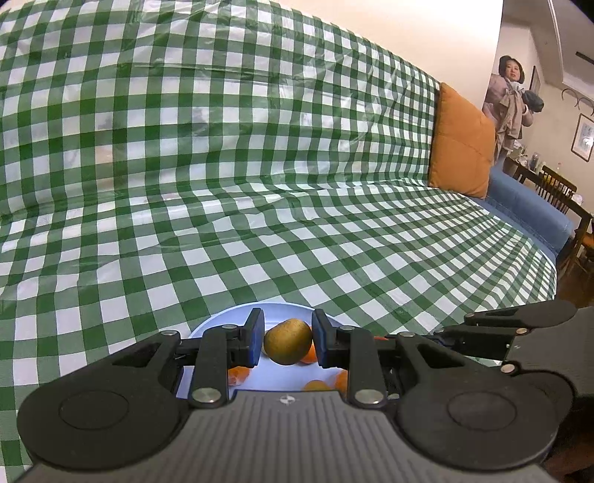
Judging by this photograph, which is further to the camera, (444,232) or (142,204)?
(444,232)

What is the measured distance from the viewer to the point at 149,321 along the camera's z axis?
0.877 ft

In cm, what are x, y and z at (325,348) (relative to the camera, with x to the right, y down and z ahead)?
(1.3, 3.7, 9.7)

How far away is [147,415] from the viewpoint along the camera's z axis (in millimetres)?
47

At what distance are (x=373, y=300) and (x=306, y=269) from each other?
10.9cm

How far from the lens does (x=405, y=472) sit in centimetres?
3.4

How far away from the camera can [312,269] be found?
404 millimetres

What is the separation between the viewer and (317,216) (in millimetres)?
543

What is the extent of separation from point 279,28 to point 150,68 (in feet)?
0.963

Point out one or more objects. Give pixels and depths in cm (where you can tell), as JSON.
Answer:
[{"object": "blue armrest", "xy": [527, 212]}, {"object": "orange cushion", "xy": [460, 149], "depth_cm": 93.0}, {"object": "yellow-green round fruit", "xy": [289, 342], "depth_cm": 12.5}, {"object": "light blue plate", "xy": [219, 320]}, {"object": "person", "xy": [511, 108]}]

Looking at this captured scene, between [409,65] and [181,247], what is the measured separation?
2.989 feet

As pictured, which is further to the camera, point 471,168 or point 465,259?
point 471,168

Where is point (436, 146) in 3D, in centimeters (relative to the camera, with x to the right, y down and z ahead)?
(57.5, -39.6, 92.0)

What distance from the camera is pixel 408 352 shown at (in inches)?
3.09

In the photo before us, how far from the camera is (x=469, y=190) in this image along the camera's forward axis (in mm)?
1035

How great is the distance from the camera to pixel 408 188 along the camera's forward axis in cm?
79.1

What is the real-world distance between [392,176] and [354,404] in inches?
35.24

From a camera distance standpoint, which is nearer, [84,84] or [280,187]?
[84,84]
